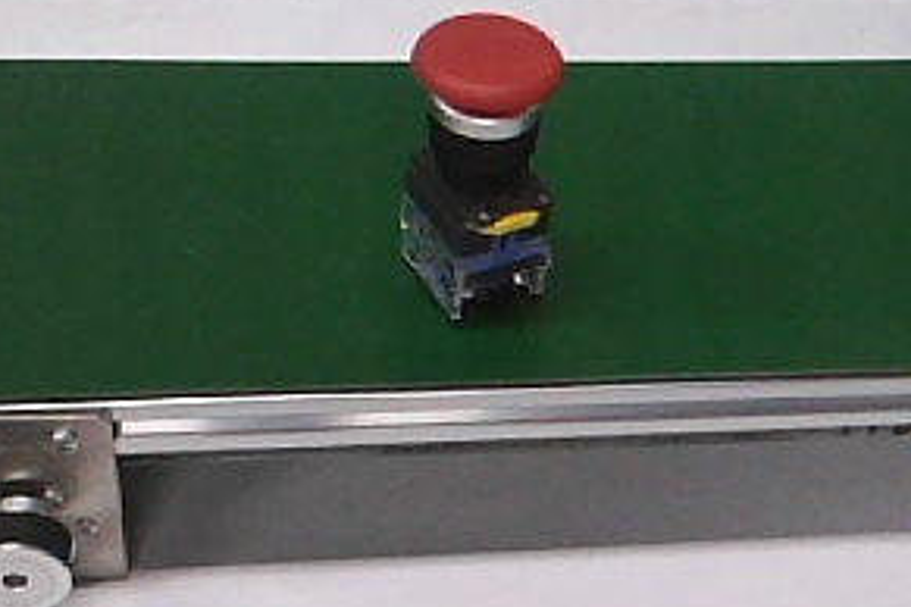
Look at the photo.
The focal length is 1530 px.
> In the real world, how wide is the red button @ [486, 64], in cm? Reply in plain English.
The estimated width of the red button @ [486, 64] is 3.7cm.
